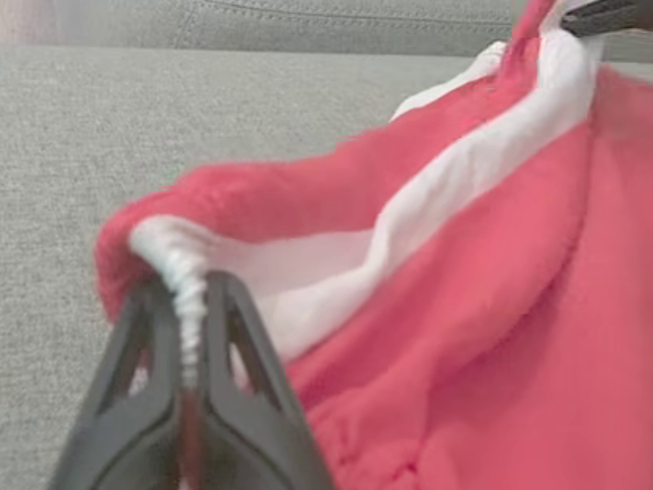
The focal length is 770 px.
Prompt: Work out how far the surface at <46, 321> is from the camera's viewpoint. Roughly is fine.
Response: Somewhere near 18 cm.

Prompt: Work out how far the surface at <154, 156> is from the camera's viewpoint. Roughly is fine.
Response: Somewhere near 25 cm.

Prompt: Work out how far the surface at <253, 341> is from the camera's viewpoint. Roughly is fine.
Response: Somewhere near 9 cm.

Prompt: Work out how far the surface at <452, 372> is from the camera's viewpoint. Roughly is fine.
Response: Somewhere near 16 cm.

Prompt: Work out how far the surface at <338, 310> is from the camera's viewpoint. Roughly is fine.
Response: Somewhere near 15 cm.

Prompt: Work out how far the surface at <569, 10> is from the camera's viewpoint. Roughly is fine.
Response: Somewhere near 30 cm.

